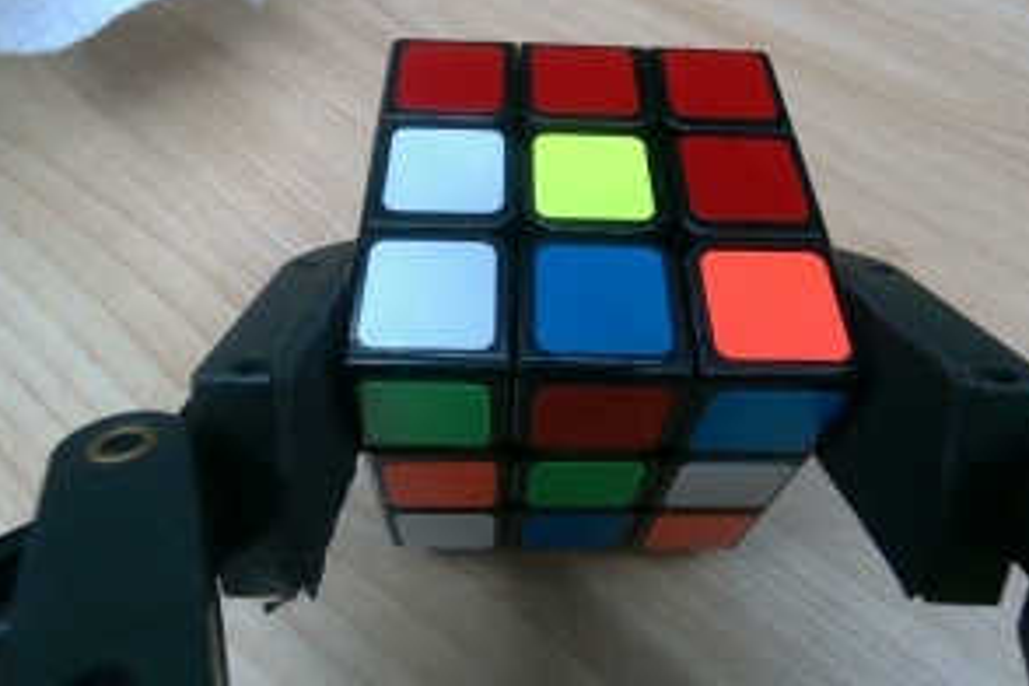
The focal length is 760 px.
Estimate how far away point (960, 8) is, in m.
0.212
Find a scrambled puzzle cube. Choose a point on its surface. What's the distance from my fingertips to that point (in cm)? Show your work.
Where the fingertips would meet: pixel (565, 324), depth ≈ 11.2 cm
Scrambled puzzle cube: pixel (603, 348), depth ≈ 7.4 cm
Ahead = object depth − fingertip depth = 7.4 − 11.2 = -3.8 cm
Right of the fingertips ≈ 0.1 cm
Down from the fingertips ≈ 0.0 cm
Total distance = √(ahead² + right² + down²) = √((-3.8)² + 0.1² + 0.0²) = 3.8 cm
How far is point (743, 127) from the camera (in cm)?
9.0
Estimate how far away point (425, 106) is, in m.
0.091
